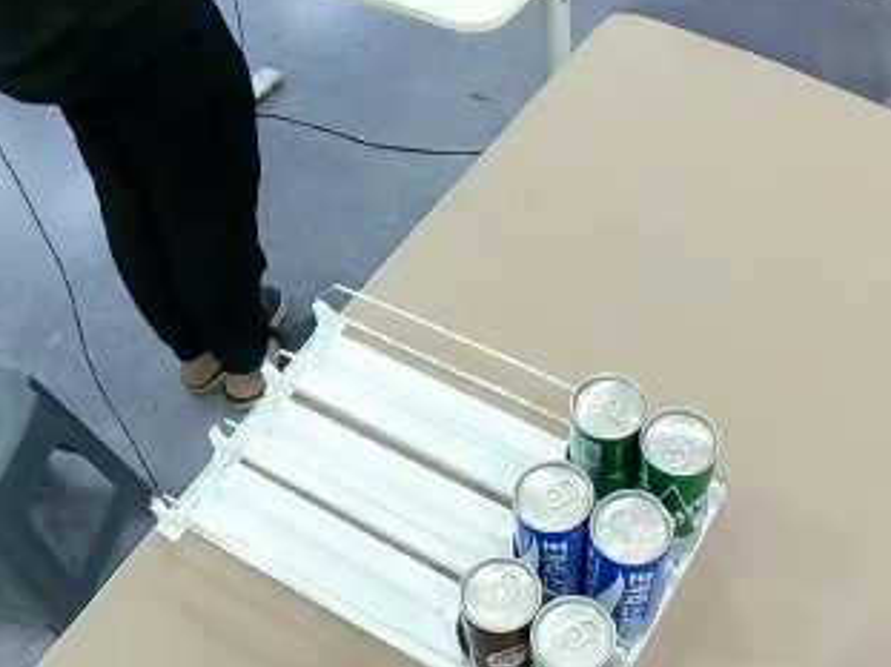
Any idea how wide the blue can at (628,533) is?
Approx. 4.9 cm
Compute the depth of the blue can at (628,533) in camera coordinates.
Approx. 61.7 cm
